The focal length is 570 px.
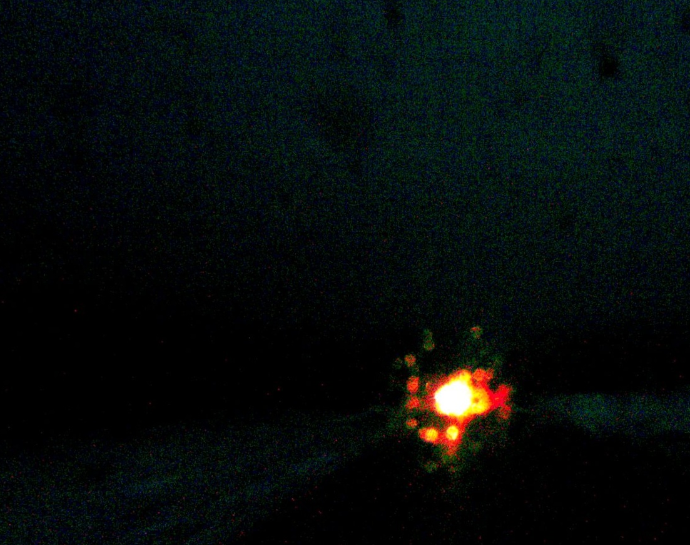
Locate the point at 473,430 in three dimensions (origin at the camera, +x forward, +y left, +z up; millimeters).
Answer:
(23447, -5525, -6669)

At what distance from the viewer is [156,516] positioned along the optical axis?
10.7 meters

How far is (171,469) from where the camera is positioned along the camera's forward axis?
2219 cm

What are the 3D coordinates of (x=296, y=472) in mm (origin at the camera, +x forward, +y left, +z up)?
(14209, 1265, -5029)

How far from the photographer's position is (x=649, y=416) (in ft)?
88.4

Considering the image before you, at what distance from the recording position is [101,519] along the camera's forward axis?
12.1 metres

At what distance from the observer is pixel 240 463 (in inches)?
796

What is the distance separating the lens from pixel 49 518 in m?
12.8

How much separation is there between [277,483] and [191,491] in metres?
3.30

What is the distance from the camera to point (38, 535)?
1106 cm

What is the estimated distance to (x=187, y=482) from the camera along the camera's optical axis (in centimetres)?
1682

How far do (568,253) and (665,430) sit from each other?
77.7 feet

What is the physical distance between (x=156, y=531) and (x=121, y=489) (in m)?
9.06

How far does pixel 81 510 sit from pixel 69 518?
2.95 ft

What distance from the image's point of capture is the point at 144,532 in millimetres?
8986

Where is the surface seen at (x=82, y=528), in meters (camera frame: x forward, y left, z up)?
(10.91, 4.87, -4.79)
